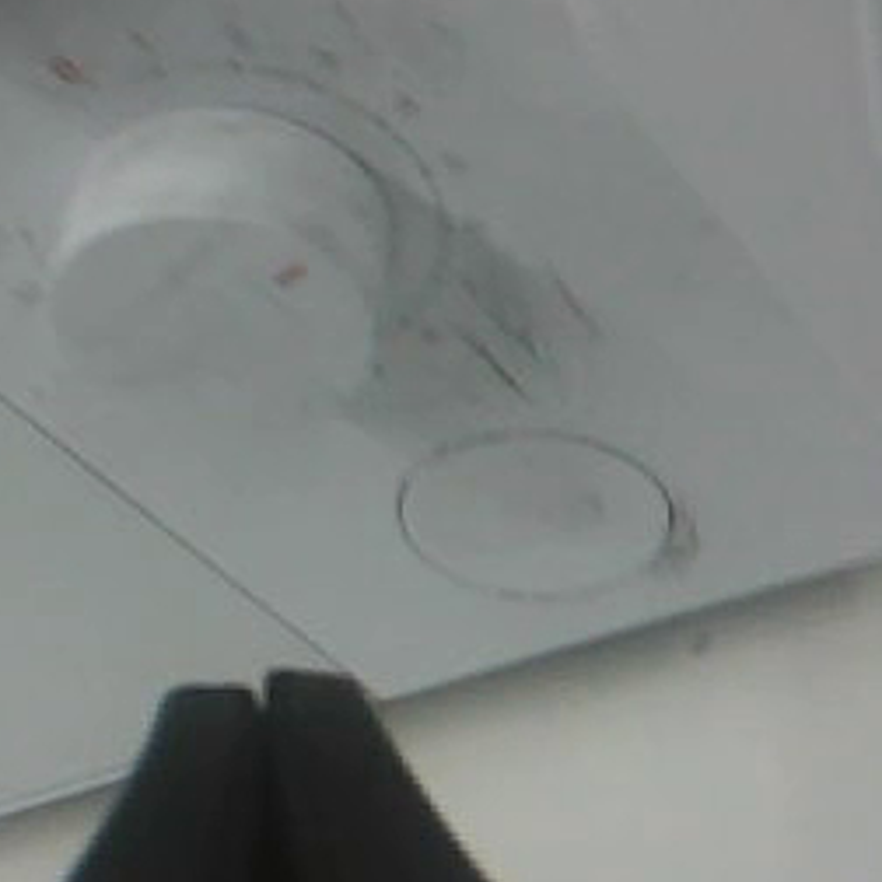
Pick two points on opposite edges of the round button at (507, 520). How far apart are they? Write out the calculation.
Actual span ≈ 3.6 cm
Edges: (405, 533), (669, 500)
Span in the image = √((669 − 405)² + (533 − 500)²) = 266 px
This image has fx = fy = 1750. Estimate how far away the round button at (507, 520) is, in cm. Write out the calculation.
Depth = focal length × actual span ÷ span in the image = 1750 × 3.6 ÷ 266 = 23.7 cm
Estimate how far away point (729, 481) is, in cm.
22.6
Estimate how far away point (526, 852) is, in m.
0.264
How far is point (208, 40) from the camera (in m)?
0.183
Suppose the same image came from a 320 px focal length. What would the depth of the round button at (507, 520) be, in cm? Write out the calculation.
Depth = focal length × actual span ÷ span in the image = 320 × 3.6 ÷ 266 = 4.3 cm
